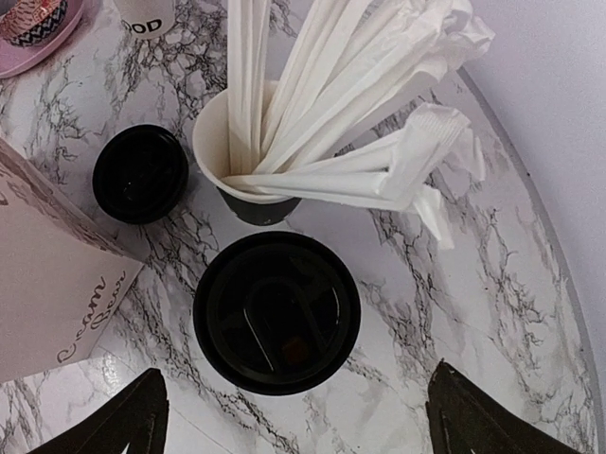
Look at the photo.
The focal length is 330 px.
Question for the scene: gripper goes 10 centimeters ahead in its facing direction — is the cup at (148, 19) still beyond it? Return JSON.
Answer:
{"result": true}
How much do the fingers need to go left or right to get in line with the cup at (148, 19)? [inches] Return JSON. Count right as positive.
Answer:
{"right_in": -6.8}
